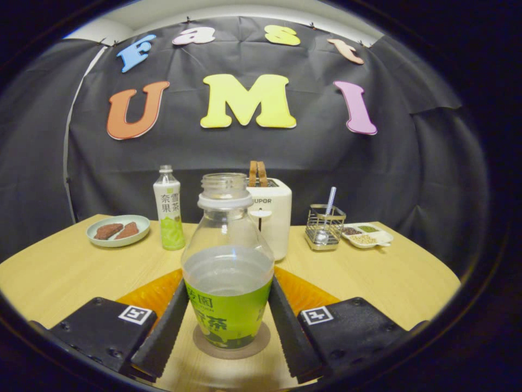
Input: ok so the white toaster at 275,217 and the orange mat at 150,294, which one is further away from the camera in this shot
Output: The white toaster.
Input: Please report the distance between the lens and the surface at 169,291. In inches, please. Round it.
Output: About 3 inches.
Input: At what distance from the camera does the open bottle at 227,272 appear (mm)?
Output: About 92 millimetres.
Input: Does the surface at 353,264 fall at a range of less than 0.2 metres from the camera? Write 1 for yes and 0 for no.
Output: 0
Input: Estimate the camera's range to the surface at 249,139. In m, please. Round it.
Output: About 0.56 metres.
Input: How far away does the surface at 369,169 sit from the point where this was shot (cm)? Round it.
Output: About 62 centimetres.
